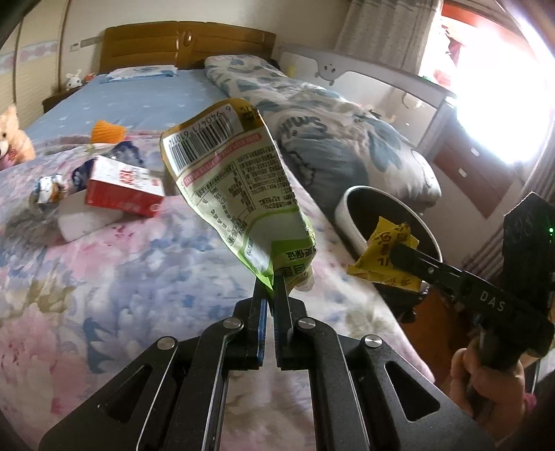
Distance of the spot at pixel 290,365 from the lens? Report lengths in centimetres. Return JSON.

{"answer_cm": 6.5}

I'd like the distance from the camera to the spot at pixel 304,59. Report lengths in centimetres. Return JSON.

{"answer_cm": 133.8}

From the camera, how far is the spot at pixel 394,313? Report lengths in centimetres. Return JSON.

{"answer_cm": 23.0}

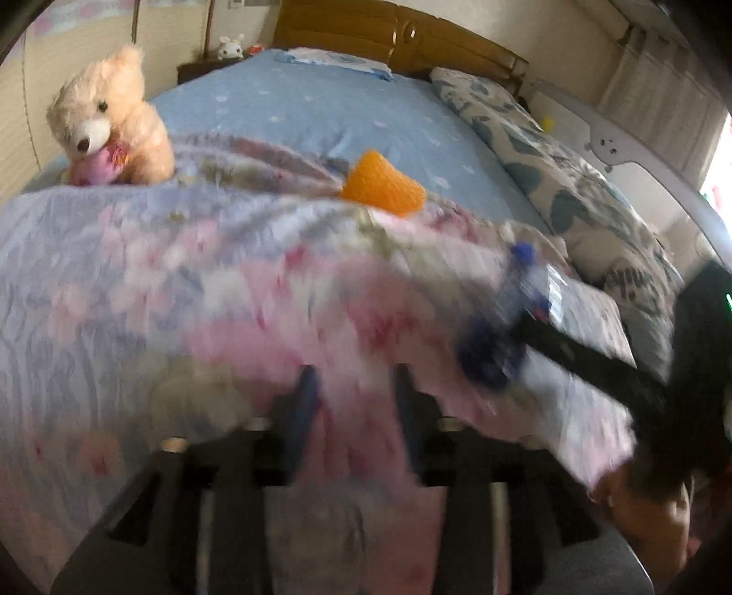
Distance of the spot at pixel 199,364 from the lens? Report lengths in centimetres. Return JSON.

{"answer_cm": 12.4}

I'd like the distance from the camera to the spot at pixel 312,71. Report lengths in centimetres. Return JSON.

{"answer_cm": 97.2}

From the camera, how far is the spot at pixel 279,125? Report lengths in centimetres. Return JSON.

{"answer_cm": 50.1}

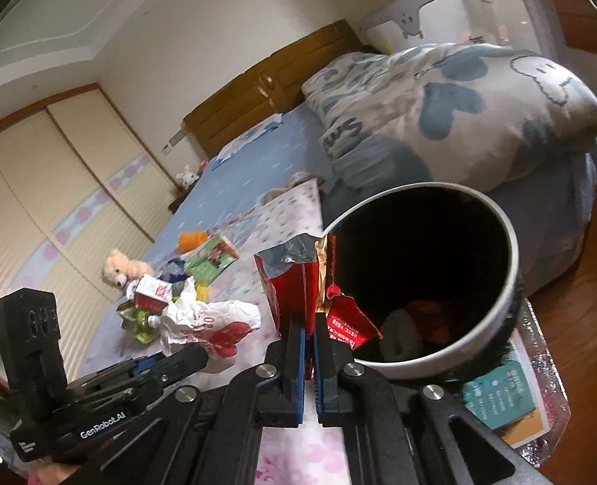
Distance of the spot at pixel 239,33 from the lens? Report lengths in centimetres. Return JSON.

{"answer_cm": 172.6}

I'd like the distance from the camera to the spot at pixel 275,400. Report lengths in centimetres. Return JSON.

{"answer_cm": 6.8}

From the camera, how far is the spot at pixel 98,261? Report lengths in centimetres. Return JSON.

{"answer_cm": 149.9}

